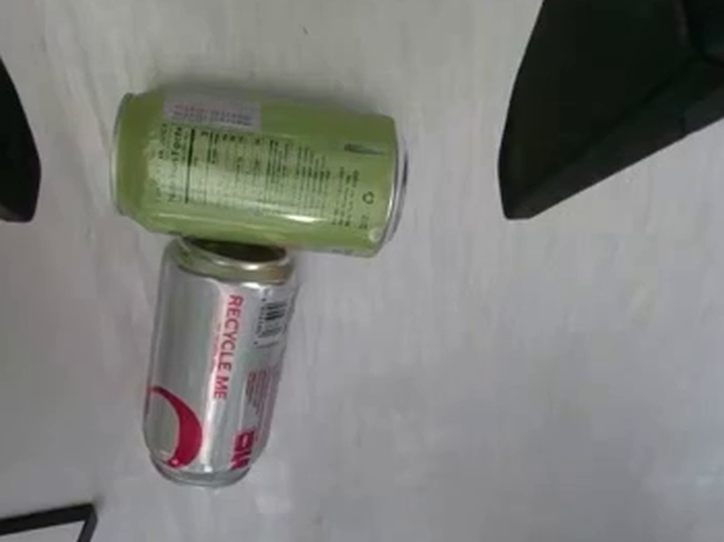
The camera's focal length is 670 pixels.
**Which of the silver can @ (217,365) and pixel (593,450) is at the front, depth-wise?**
The silver can @ (217,365)

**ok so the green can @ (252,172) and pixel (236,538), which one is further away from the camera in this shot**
Pixel (236,538)

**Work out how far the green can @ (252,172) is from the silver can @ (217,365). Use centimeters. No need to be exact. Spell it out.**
Nine centimetres

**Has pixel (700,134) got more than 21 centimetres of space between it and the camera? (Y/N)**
Y

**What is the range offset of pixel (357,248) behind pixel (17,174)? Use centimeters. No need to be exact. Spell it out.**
Twenty centimetres

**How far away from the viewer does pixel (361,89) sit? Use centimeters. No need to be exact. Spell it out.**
Thirty-three centimetres

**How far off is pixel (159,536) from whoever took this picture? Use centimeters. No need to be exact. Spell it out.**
Forty-one centimetres

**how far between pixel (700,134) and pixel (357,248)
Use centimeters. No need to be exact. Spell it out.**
Twenty centimetres

